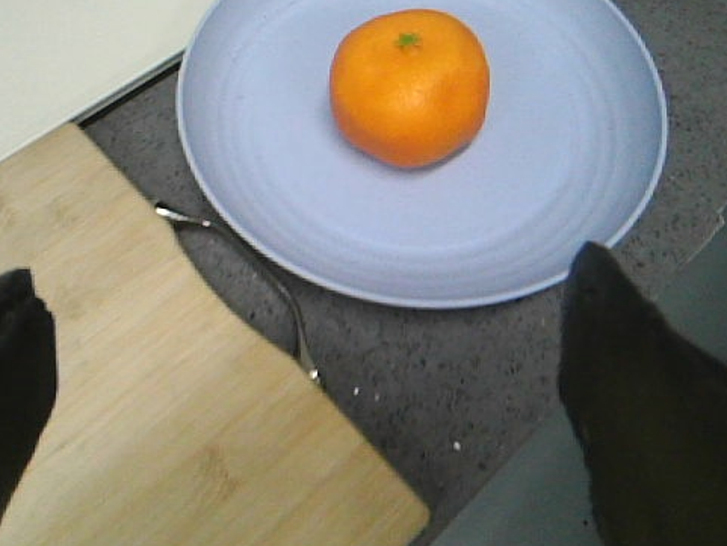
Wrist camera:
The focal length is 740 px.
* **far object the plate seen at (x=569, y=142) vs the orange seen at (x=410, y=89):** the plate
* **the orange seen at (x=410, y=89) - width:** 7.0 cm
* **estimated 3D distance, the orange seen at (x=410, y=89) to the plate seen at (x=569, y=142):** 9.6 cm
